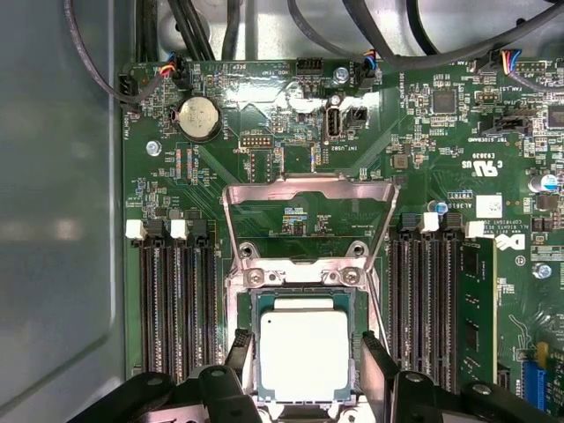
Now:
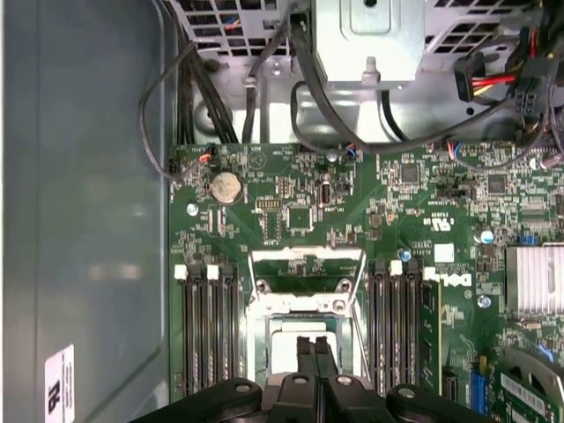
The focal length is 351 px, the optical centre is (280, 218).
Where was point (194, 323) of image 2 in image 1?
[156, 300]
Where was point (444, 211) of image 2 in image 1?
[490, 151]
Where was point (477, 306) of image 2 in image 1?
[532, 276]
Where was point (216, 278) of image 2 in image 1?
[183, 236]
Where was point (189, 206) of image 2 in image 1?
[150, 144]
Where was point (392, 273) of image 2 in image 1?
[425, 230]
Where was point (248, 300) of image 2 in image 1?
[229, 270]
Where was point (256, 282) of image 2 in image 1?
[240, 245]
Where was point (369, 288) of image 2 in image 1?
[391, 252]
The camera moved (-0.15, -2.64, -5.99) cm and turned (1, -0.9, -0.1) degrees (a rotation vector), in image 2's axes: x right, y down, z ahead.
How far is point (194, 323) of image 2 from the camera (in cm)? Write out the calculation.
Match in image 1: (156, 300)
Lens distortion: small
With the camera's turn undone = (156, 300) rotated by (-1, 0.9, 0.1) degrees = (162, 306)
Shift in x = 162 - 194 = -32 px
Pixels from centre = 162 - 280 = -118 px
Depth = (focal length × move right - pixels from centre × move ahead) / shift = (351 × (-0.15) - (-118) × (-5.99)) / (-32) = (-52.65 - 706.82) / (-32) = -759.47 / (-32) = 23.7 cm
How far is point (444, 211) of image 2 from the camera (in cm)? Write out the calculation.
Match in image 1: (490, 151)
Lens distortion: small
With the camera's turn undone = (490, 151) rotated by (-1, 0.9, 0.1) degrees = (497, 157)
Shift in y = 157 - 211 = -54 px
Pixels from centre = 157 - 218 = -61 px
Depth = (focal length × move down - pixels from centre × move ahead) / shift = (351 × (-2.64) - (-61) × (-5.99)) / (-54) = (-926.64 - 365.39) / (-54) = -1292.03 / (-54) = 23.9 cm
